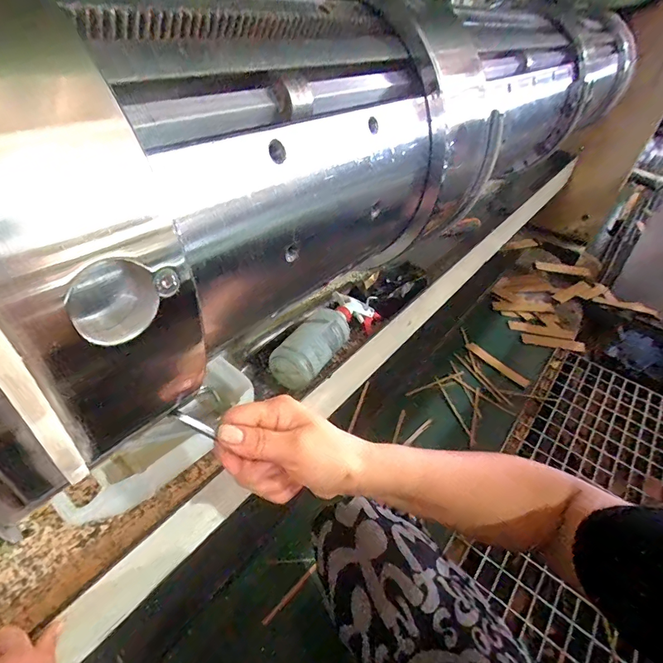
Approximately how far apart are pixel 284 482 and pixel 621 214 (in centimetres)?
235.6

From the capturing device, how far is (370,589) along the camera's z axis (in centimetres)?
48.7

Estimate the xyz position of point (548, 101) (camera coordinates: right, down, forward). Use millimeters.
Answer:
(320, -339, 586)

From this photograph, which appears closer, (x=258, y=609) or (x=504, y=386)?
(x=258, y=609)

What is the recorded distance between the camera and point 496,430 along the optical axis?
104.4 cm

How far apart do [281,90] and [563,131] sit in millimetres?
668

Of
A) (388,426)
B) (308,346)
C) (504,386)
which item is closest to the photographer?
(308,346)

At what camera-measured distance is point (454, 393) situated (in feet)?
3.674

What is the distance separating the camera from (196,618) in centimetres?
69.0

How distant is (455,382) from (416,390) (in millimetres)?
131

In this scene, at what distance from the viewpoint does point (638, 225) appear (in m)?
1.994

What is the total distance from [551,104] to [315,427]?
2.057 feet

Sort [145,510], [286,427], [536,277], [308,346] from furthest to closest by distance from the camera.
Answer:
1. [536,277]
2. [308,346]
3. [145,510]
4. [286,427]

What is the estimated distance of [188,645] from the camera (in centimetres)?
66.4

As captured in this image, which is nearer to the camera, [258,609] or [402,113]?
[402,113]

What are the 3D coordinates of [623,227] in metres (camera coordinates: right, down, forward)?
(1.439, -0.510, 1.954)

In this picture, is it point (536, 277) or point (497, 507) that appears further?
point (536, 277)

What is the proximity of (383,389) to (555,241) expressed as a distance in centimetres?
94.5

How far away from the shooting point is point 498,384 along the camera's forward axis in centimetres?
114.7

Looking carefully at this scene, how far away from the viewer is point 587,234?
149.6 cm

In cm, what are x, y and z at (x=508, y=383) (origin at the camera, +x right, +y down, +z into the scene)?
(51.5, 15.0, 115.3)

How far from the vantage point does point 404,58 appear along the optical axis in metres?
0.333
